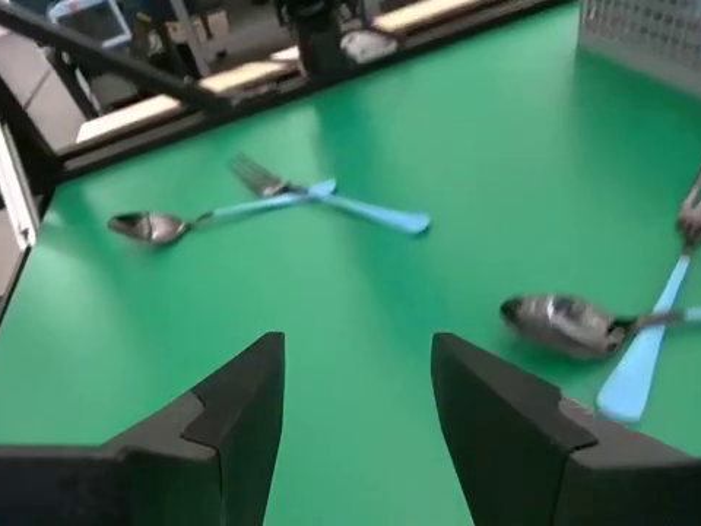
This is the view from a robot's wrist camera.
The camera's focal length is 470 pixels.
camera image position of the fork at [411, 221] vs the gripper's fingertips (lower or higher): Higher
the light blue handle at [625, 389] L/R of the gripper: Right
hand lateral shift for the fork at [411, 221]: Right 0.060 meters
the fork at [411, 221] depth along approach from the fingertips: 0.244 meters
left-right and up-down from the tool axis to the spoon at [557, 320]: Right 0.113 meters and down 0.055 meters
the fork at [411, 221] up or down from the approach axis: Down
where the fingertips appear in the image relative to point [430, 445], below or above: Above
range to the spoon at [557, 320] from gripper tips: 0.173 meters
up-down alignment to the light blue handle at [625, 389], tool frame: Down 0.079 meters
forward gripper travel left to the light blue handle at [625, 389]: 0.095 meters
